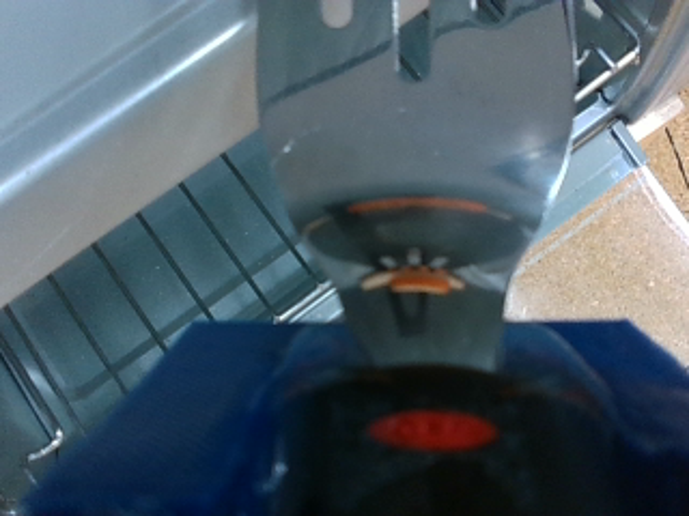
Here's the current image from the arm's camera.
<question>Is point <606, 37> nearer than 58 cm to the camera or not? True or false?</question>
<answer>True</answer>
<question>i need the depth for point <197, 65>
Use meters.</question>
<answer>0.118 m</answer>
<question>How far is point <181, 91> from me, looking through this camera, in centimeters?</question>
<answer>11.9 cm</answer>
